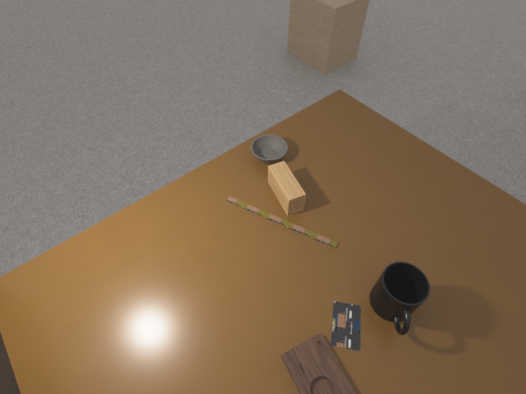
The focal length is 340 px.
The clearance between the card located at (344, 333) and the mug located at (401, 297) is 0.9 in.
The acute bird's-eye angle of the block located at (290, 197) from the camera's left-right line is 67 deg.
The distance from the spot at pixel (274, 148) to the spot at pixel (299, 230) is 10.7 in.
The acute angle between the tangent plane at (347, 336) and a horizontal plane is 0 deg.
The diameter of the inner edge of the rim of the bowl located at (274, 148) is 3.6 in.
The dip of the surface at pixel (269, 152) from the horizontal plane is 2 deg.
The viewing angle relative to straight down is 38 deg.
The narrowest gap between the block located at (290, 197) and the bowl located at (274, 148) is 1.4 in.
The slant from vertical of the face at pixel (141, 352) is 90 deg.
